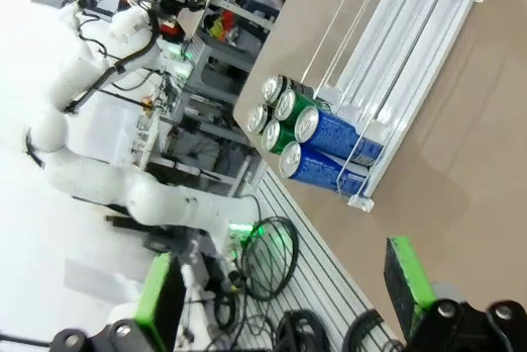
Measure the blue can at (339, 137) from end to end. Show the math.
Real size: about 13.1 cm
Opposite edges: (297, 121), (379, 154)
Apparent size = sqrt((379 - 297)^2 + (154 - 121)^2) = 88 px
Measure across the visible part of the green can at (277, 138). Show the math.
Real size: about 4.3 cm
Opposite edges: (270, 151), (284, 127)
Apparent size = sqrt((284 - 270)^2 + (151 - 127)^2) = 28 px
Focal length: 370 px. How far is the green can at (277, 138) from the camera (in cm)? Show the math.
Depth = focal length * real size / apparent size = 370 * 4.3 / 28 = 56.8 cm
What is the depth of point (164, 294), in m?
0.111
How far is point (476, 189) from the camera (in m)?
0.410
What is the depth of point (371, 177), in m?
0.552
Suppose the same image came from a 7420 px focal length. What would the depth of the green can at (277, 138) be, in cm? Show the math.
Depth = focal length * real size / apparent size = 7420 * 4.3 / 28 = 1139.5 cm
